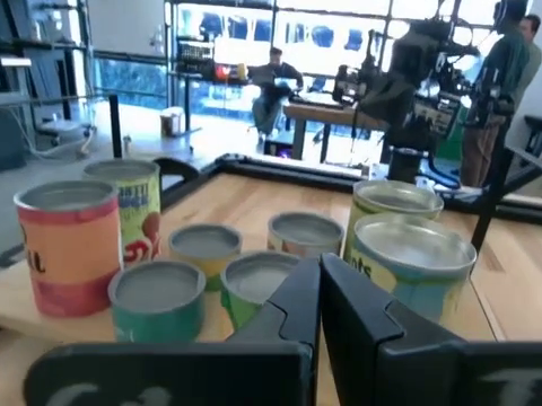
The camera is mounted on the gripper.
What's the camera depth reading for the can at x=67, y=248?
24.3 cm
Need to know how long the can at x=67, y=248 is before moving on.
10.0 cm
